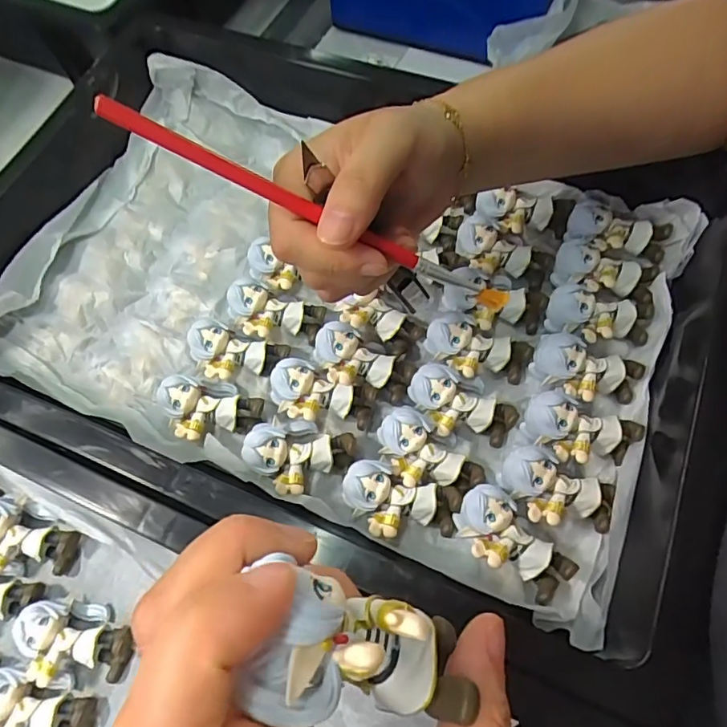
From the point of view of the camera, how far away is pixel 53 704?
273 millimetres

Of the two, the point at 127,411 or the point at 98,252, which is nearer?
the point at 127,411

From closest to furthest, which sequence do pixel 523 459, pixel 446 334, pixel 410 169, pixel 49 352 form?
pixel 410 169 → pixel 523 459 → pixel 446 334 → pixel 49 352

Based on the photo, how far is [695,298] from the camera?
326mm

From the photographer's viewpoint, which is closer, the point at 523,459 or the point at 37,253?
the point at 523,459

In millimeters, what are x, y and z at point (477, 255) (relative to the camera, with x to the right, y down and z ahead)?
(75, -72, 353)

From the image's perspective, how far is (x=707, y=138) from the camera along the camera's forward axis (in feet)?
0.947

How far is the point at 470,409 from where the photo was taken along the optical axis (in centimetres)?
30.5

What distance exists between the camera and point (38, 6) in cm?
39.0

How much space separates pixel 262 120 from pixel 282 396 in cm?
22.8

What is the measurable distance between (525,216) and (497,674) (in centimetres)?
29.9

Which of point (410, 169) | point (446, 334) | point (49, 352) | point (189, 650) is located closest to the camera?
point (189, 650)

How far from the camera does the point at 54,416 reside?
26.6cm

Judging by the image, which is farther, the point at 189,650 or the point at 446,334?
the point at 446,334

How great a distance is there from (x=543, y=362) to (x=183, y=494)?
20.6 centimetres

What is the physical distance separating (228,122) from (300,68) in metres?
0.078

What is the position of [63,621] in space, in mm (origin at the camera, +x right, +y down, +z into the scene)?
(-164, 141, 291)

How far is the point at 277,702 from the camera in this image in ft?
0.333

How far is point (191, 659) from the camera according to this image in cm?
8.8

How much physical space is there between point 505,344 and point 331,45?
376 mm

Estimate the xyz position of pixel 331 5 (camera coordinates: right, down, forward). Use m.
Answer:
(-0.026, -0.297, 0.441)

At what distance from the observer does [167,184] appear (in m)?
0.404

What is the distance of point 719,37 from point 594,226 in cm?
11.2
